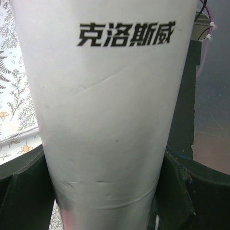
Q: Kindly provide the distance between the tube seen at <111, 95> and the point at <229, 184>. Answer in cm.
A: approx. 4.7cm
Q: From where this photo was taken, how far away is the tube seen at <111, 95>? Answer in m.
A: approx. 0.056m
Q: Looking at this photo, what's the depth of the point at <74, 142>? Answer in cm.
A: approx. 6.7cm
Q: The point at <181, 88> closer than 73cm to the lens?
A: yes
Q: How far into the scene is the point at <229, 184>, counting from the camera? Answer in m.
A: approx. 0.061m
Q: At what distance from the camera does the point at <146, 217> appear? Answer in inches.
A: approx. 4.4in
